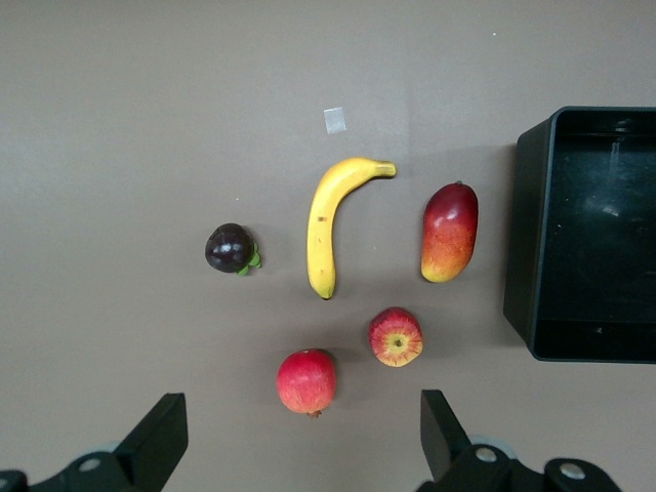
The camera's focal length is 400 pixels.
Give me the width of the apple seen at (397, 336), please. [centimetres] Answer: Around 6.3 centimetres.
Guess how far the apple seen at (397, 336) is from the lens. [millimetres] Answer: Around 476 millimetres.
